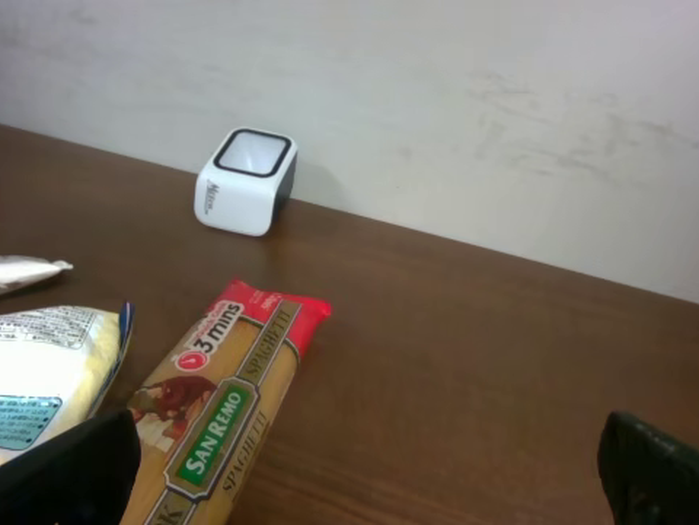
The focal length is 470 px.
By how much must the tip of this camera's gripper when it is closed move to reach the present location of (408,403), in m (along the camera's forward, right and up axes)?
(0.260, 0.041, -0.072)

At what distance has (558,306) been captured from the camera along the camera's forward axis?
52.1 centimetres

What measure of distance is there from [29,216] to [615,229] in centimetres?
67.4

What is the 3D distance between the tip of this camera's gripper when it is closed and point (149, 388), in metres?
0.229

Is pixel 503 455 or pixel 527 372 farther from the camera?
pixel 527 372

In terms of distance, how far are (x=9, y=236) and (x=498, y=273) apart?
1.720 ft

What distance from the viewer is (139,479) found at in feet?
0.765

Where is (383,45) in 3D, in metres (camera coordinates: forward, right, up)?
(0.552, 0.041, 0.255)

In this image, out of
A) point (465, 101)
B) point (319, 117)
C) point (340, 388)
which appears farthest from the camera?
point (319, 117)

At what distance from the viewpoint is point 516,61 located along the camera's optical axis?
20.58 inches

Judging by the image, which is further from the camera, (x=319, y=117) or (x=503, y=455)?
(x=319, y=117)

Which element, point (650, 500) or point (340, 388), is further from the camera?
point (340, 388)

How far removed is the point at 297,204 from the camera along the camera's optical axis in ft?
2.124

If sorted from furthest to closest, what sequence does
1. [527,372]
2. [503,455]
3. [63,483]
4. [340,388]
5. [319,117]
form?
[319,117] > [527,372] > [340,388] > [503,455] > [63,483]

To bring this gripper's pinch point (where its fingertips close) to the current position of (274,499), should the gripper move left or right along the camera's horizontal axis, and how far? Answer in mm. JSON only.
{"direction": "left", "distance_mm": 46}

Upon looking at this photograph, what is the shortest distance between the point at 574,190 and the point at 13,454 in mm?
582

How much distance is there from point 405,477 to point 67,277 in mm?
334

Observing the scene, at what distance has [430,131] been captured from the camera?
581mm

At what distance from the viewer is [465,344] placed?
433 millimetres

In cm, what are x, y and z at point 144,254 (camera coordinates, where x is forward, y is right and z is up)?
(47.9, -20.4, 0.8)

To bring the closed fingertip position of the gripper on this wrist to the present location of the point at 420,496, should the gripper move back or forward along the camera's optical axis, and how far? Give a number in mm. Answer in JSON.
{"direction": "forward", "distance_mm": 193}

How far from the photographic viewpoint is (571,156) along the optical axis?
552 mm

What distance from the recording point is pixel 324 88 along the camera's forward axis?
1.943 feet

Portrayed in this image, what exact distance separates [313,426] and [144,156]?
0.542 meters

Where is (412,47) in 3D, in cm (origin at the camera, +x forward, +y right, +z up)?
(54.4, 7.4, 25.0)

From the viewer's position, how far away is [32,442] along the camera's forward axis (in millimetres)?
251

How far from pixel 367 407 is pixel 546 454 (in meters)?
0.132
